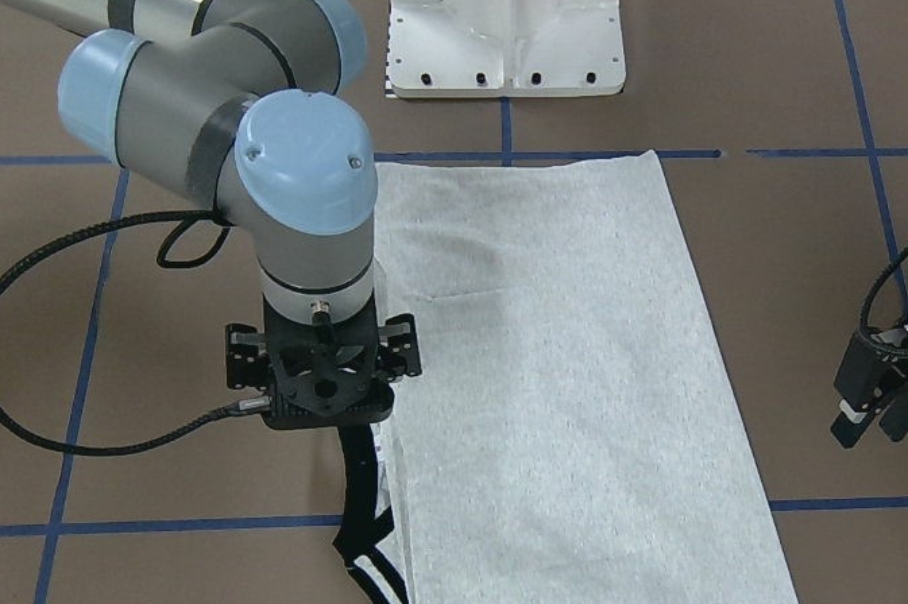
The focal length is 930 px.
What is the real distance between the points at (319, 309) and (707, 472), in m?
0.398
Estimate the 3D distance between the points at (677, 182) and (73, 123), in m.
0.605
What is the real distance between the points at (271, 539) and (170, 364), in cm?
20.7
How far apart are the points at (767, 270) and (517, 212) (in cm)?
26.4
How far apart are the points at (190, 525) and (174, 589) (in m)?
0.057
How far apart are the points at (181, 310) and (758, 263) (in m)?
0.577
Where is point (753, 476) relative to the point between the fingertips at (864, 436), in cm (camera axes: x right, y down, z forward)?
-5.6, 4.4, 14.3
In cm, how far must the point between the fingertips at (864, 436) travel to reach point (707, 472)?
18.0
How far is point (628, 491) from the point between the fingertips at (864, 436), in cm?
22.5
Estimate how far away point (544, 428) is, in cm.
86.0
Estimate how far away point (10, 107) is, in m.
1.002
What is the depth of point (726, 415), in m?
0.867
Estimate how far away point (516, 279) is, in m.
0.924
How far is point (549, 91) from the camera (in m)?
1.029
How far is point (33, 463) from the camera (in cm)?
83.8
